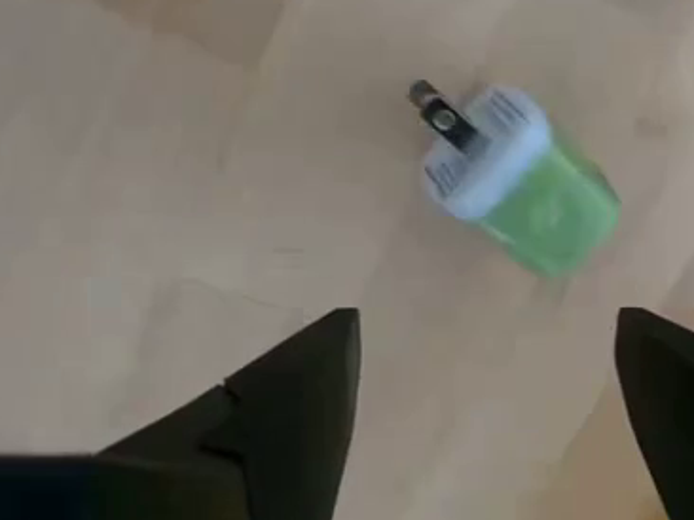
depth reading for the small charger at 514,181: 12.9 centimeters.
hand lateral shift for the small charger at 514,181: Right by 0.8 centimeters.
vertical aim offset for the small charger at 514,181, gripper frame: Up by 2.0 centimeters.
